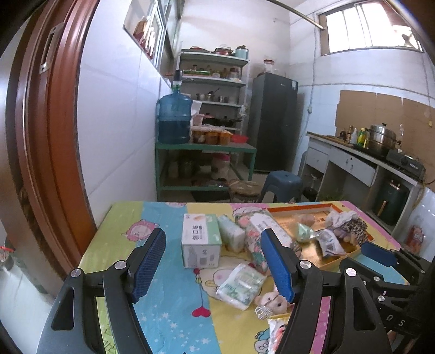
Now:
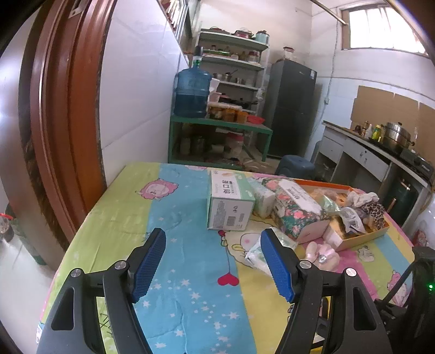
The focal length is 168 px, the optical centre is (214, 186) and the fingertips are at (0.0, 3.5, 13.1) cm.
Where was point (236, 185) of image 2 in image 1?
[205, 230]
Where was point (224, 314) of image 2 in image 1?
[198, 340]
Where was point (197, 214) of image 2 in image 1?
[176, 254]
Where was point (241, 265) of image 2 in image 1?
[212, 299]
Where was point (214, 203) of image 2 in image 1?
[185, 248]
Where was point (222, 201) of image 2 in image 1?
[192, 246]
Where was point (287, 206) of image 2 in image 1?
[256, 243]
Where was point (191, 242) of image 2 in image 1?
[170, 280]
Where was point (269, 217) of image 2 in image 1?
[242, 251]
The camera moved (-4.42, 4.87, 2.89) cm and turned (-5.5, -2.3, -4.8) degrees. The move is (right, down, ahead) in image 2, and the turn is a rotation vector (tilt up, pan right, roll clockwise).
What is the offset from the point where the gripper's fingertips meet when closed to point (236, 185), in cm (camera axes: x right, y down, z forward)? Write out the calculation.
In image 1: (205, 230)
Lens distortion: small
Corrected for the turn = (205, 230) rotated by (5.5, 2.3, 4.8) degrees = (209, 212)
Shift in x = 209 − 236 = -27 px
Pixels from centre = 209 − 214 = -5 px
Depth = (focal length × move right − pixels from centre × move ahead) / shift = (168 × (-4.42) − (-5) × 2.89) / (-27) = (-742.56 − (-14.45)) / (-27) = -728.11 / (-27) = 27.0 cm
Right of the camera = (x − centre x) × depth / focal length = (236 − 214) × 27.0 / 168 = 3.5 cm
Down from the camera = (y − centre y) × depth / focal length = (185 − 186) × 27.0 / 168 = -0.2 cm
From the fingertips = (right, down, depth) − fingertips = (3.5, -0.2, 27.0) − (0.0, 3.5, 13.1) = (3.5, -3.7, 13.9) cm
Between the fingers? no
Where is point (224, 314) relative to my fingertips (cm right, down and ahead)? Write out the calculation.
In image 1: (198, 340)
Lens distortion: too large to triangulate
Depth by eye ≈ 15.0 cm
Right of the camera ≈ 1.1 cm
Down from the camera ≈ 14.5 cm
From the fingertips = (right, down, depth) − fingertips = (1.1, 14.5, 15.0) − (0.0, 3.5, 13.1) = (1.1, 11.0, 1.9) cm
Between the fingers? no
